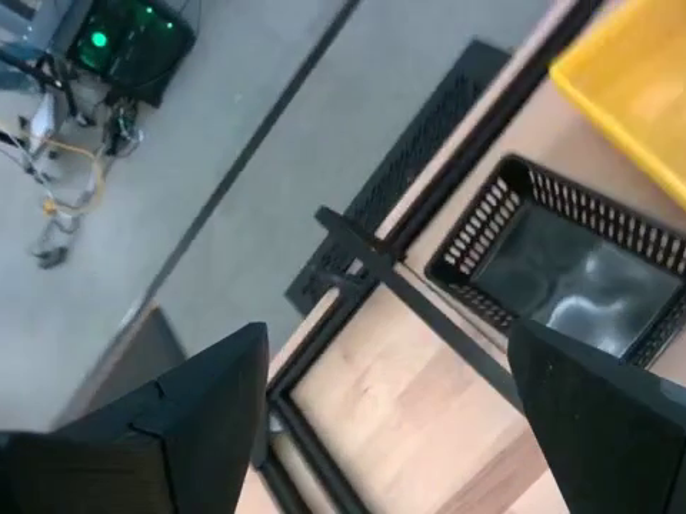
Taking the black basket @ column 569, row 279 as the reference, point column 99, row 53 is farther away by 1.95 m.
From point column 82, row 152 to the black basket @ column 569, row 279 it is 3.19 m.
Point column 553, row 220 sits 0.36 m from the camera.
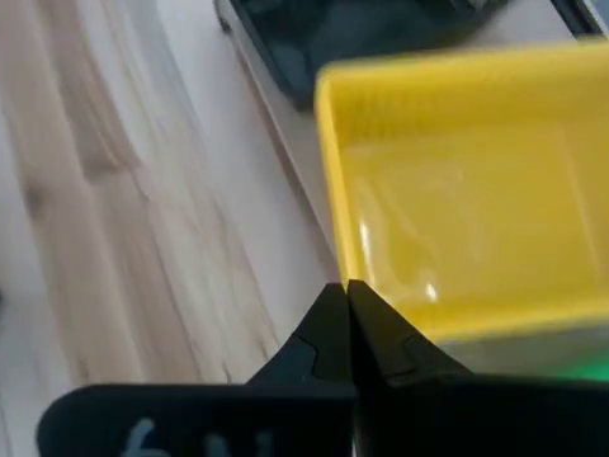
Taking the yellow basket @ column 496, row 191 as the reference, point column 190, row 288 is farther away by 0.05 m.
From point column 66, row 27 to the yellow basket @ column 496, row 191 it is 0.33 m.
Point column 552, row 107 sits 0.21 m from the camera.
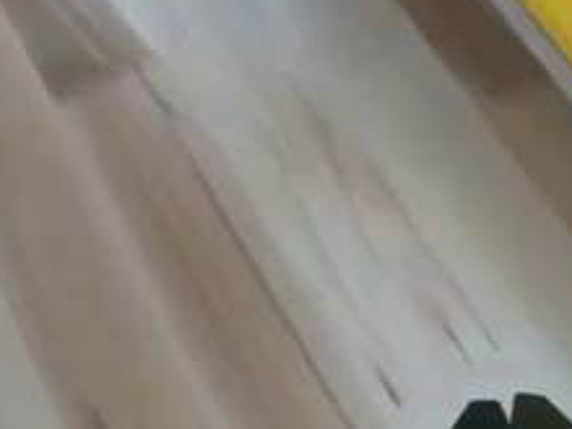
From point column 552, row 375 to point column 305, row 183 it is 0.11 m.
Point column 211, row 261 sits 0.29 m from the camera.
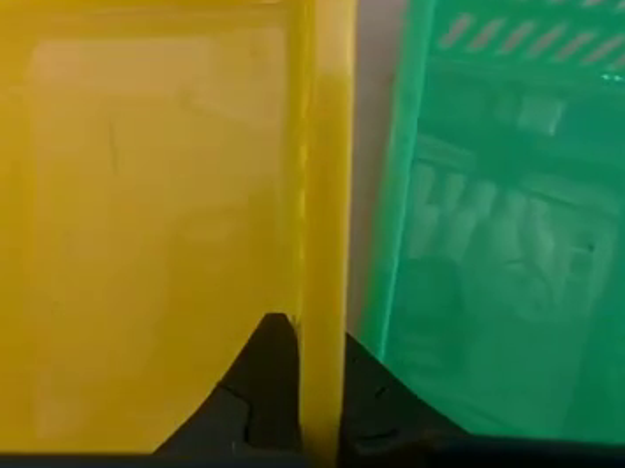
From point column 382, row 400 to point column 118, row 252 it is 0.11 m.
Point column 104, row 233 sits 0.16 m from the camera.
